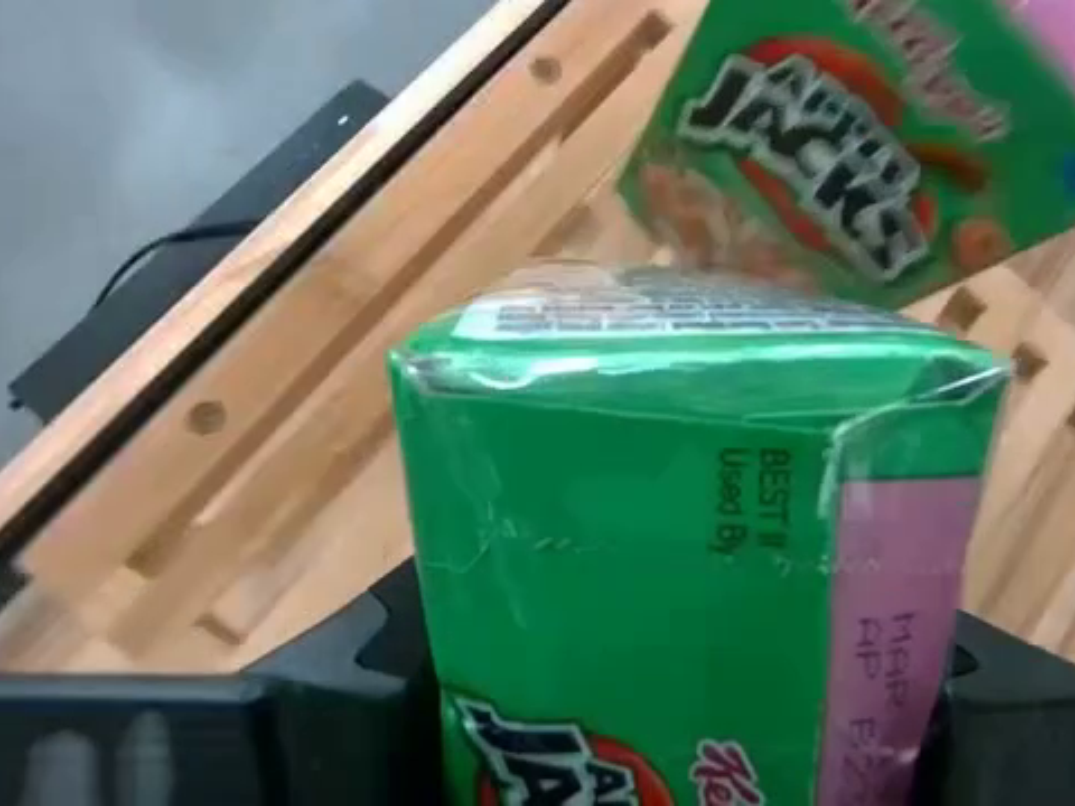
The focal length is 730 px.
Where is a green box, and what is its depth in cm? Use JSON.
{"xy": [708, 538], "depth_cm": 5.4}
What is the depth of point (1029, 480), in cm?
22.8
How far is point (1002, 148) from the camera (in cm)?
11.3
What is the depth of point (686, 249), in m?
0.197
